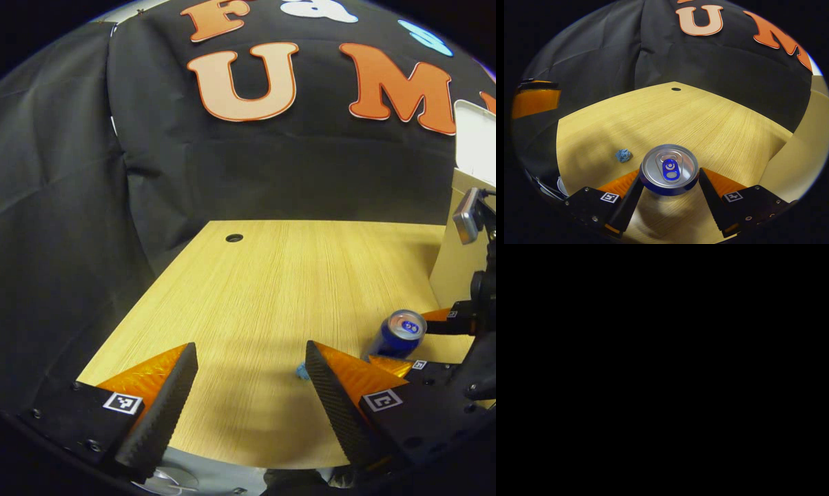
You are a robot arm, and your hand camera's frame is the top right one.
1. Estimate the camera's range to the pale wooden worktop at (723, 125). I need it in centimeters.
About 31.0 cm from the camera.
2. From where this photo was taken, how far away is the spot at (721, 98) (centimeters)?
The spot at (721, 98) sits about 48.8 cm away.
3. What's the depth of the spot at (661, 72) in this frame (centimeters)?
65.1 cm from the camera.
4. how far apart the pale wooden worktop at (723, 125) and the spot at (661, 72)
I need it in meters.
Roughly 0.560 m in a straight line.
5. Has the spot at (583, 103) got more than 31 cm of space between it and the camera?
yes
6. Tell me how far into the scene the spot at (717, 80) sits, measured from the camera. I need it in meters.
Estimated at 0.479 m.
